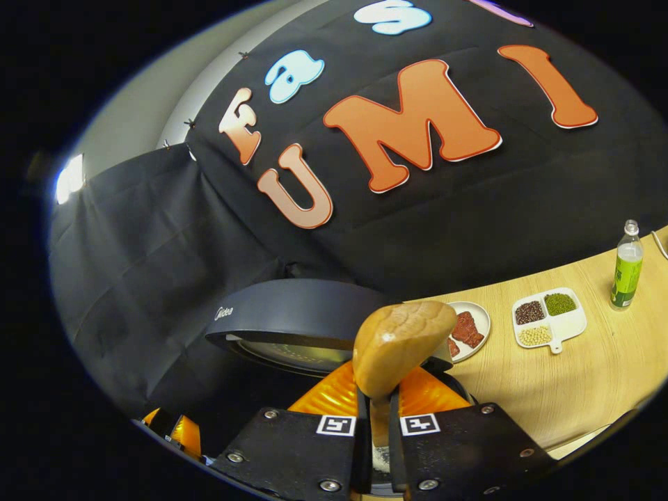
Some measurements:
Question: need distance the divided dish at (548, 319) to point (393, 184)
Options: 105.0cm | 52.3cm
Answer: 52.3cm

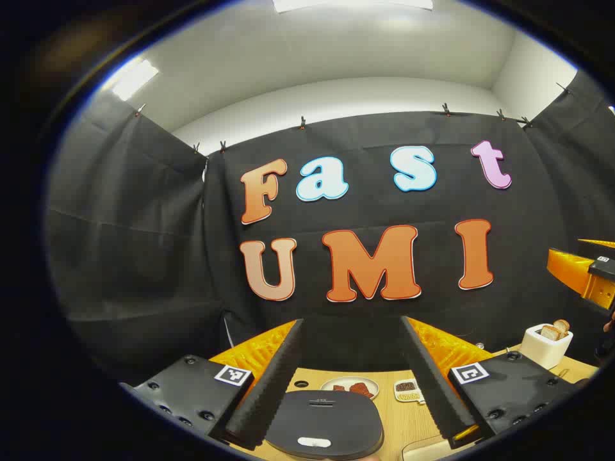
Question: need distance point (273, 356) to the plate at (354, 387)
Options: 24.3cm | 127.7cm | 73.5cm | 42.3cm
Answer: 73.5cm

